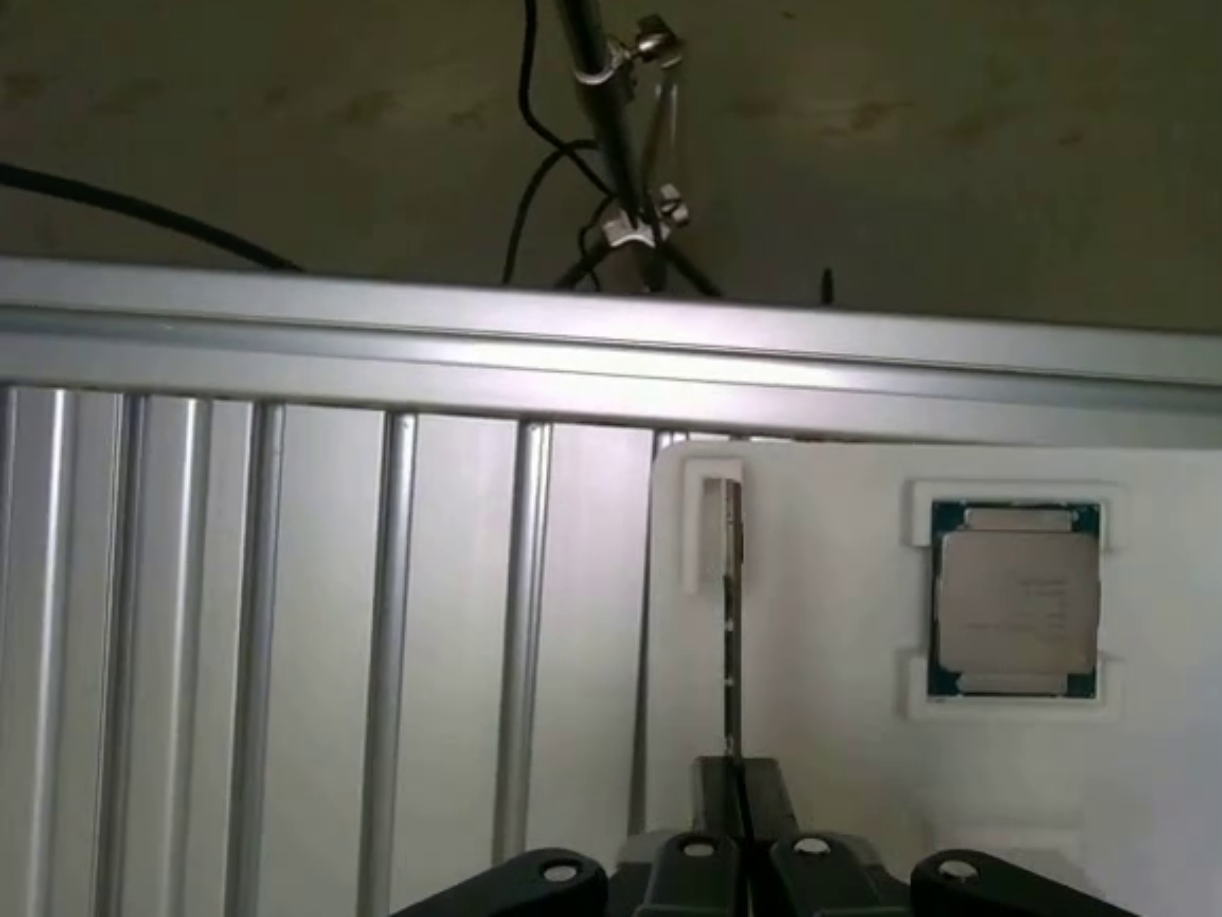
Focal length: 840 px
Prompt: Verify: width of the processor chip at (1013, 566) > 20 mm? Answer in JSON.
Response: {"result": true}

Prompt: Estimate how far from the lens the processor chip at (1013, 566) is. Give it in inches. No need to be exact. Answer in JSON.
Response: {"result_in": 9}

